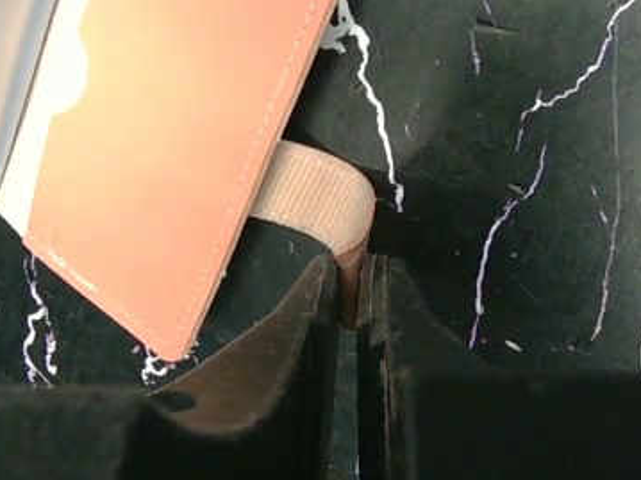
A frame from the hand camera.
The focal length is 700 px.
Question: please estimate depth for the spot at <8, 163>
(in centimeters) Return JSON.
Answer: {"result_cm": 19.4}

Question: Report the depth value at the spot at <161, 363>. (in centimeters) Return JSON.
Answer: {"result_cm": 20.9}

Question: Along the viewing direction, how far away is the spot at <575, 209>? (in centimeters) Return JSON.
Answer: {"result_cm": 15.4}

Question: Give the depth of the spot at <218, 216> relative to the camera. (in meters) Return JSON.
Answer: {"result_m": 0.169}

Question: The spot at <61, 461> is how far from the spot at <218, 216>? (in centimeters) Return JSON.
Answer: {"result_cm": 13.5}

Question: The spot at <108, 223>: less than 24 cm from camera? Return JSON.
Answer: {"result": true}

